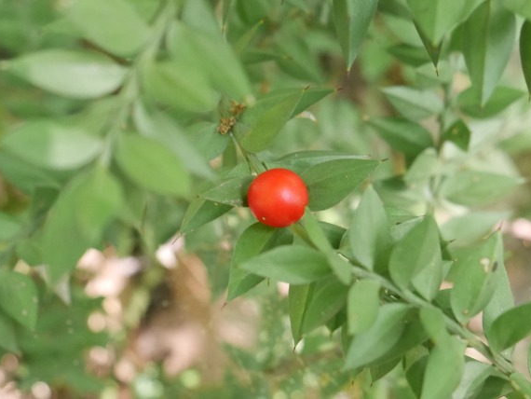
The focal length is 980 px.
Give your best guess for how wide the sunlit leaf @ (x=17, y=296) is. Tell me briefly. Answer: Around 1.0 centimeters across.
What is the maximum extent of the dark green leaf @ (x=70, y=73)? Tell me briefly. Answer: I'd put the dark green leaf @ (x=70, y=73) at 2.0 centimeters.
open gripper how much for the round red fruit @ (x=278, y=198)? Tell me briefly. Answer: It's about 1.2 centimeters across.
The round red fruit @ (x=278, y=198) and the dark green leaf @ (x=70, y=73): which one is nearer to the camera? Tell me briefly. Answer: Going with the dark green leaf.
